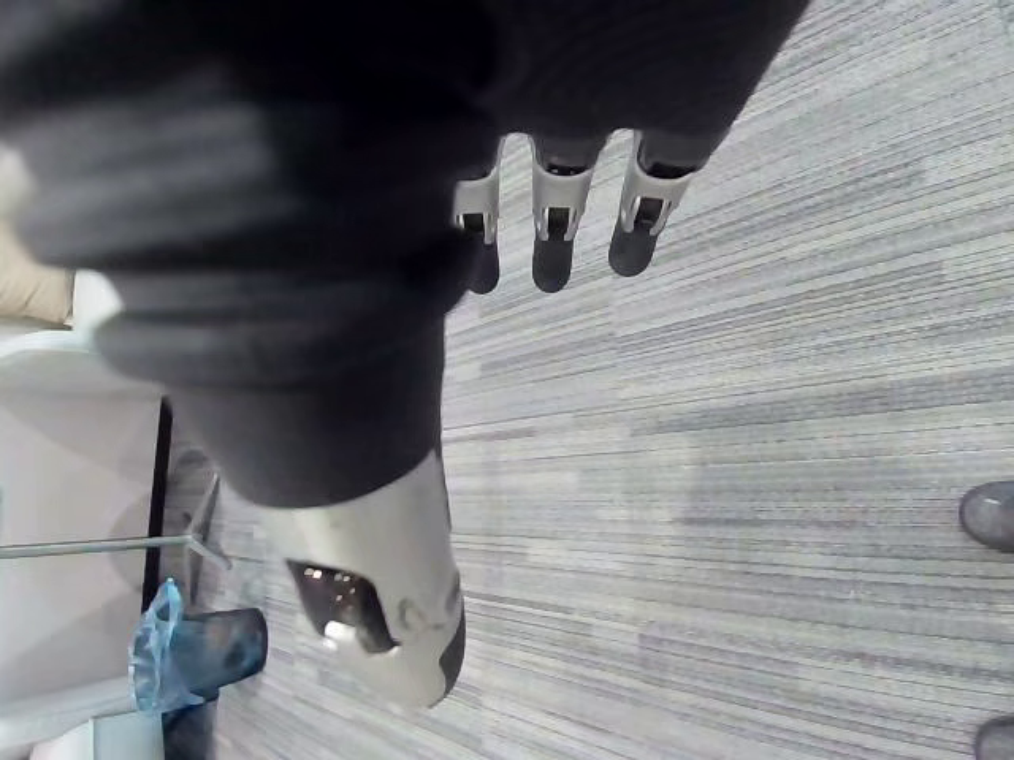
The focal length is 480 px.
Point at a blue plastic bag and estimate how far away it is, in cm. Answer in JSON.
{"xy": [160, 689], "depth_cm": 109.8}
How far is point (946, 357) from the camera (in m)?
0.456
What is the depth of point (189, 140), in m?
0.039
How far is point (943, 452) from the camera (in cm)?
44.9
